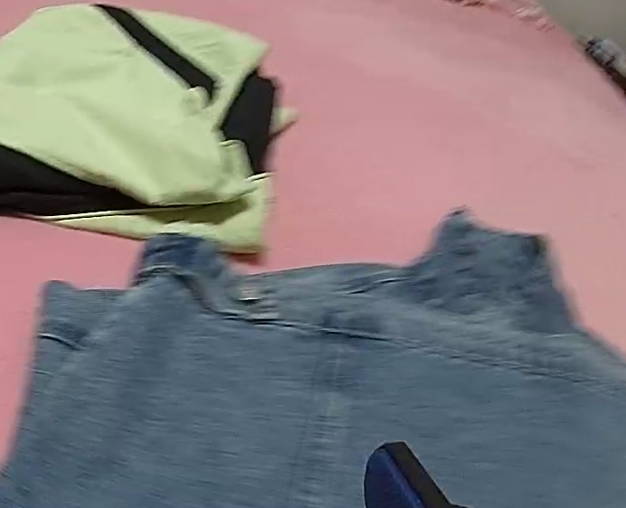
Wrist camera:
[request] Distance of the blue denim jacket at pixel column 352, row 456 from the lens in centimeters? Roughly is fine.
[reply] Its depth is about 26 cm.
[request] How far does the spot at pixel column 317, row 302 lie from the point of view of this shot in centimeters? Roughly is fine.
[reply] Its depth is about 35 cm.
